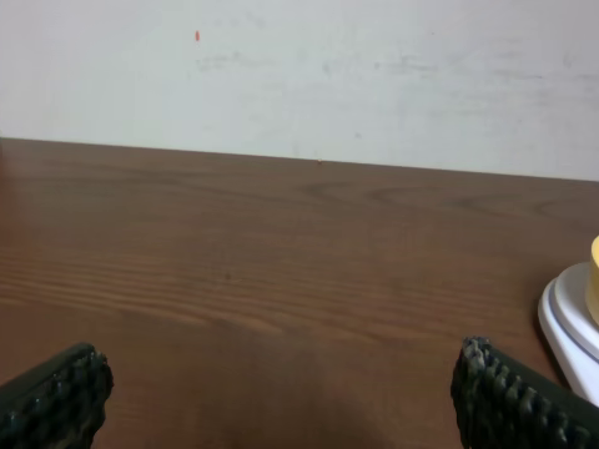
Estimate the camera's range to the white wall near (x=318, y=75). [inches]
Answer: about 21.8 in
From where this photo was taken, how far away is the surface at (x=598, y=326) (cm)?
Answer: about 29.0 cm
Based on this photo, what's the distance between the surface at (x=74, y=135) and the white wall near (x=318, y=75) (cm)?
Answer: about 39.0 cm
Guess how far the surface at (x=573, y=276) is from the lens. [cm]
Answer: about 33.8 cm
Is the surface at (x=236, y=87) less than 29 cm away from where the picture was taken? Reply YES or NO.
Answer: NO
